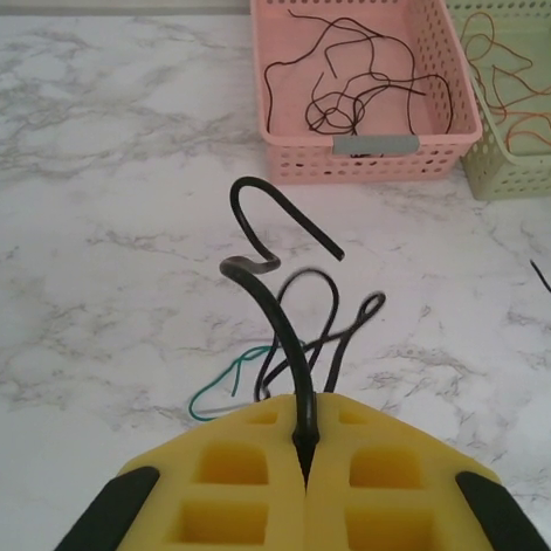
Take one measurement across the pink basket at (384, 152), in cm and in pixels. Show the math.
Actual span ≈ 23.4 cm
Edge pixels: (258, 92), (471, 85)
Span in pixels = √((471 - 258)² + (92 - 85)²) = 213 px
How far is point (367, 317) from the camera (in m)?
0.431
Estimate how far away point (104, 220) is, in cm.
45.3
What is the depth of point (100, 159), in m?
0.482
